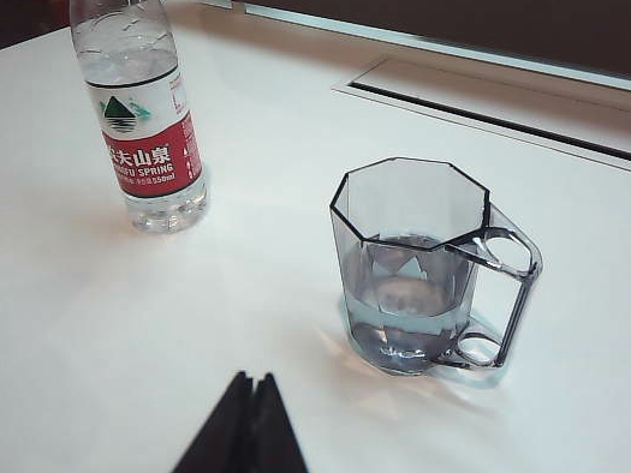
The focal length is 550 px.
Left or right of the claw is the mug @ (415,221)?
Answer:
right
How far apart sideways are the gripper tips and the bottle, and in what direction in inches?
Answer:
left by 4.5 inches
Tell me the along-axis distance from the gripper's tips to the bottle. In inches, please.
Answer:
11.0 inches
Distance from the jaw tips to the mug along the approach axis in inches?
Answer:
8.2 inches
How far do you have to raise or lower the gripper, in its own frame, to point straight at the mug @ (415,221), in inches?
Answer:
down by 4.3 inches
